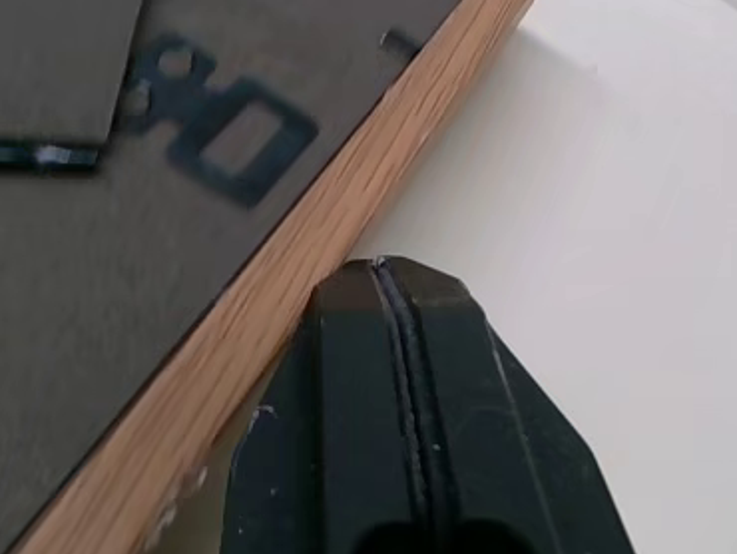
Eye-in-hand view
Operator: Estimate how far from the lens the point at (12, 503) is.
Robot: 7.7 centimeters
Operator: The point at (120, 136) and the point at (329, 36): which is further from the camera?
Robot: the point at (329, 36)
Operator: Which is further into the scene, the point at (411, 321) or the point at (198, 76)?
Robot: the point at (198, 76)
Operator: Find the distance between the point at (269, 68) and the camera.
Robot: 11.9 centimeters
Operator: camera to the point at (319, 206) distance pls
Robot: 10.7 centimeters
